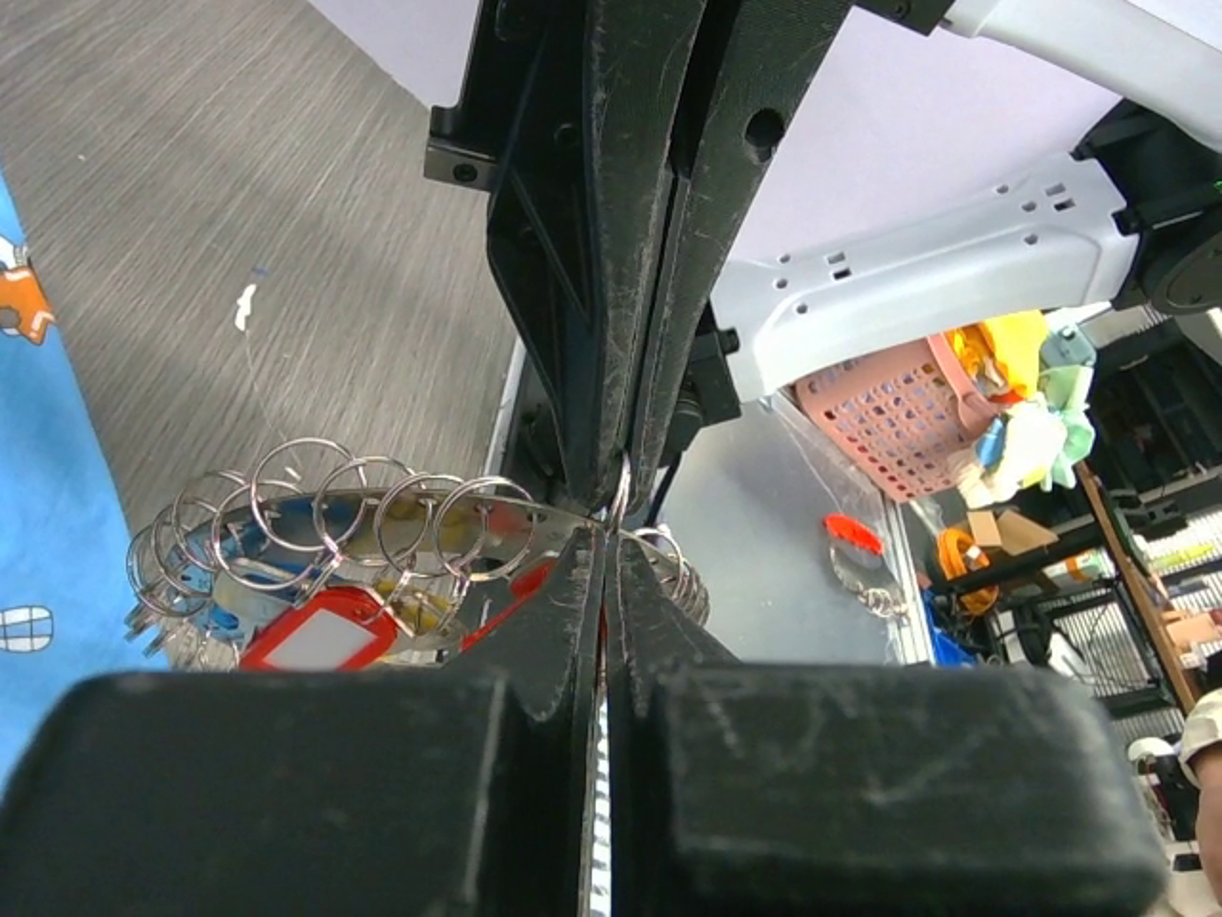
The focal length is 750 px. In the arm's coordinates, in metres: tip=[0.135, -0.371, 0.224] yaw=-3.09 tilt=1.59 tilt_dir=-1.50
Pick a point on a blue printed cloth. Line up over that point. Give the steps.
Blue printed cloth: at (65, 593)
Going straight down, the gripper lands at: (204, 786)
Gap right in the image ≈ -0.069 m
Gap up in the image ≈ 0.045 m
Image right, in the arm's axes = (cos(yaw), sin(yaw)) = (cos(-3.09), sin(-3.09)) = (-0.999, -0.052)
Image up, in the arm's axes = (-sin(yaw), cos(yaw)) = (0.052, -0.999)
Move = gap right · image right + gap up · image up = -0.069 · (-0.999, -0.052) + 0.045 · (0.052, -0.999) = (0.071, -0.041) m
Goal = tip + move = (0.135, -0.371) + (0.071, -0.041) = (0.206, -0.412) m
Length of the move = √(0.071² + (-0.041)²) = 0.082 m
Lined up to begin with (within 0.02 m)? 0.082 ≥ 0.02, so no
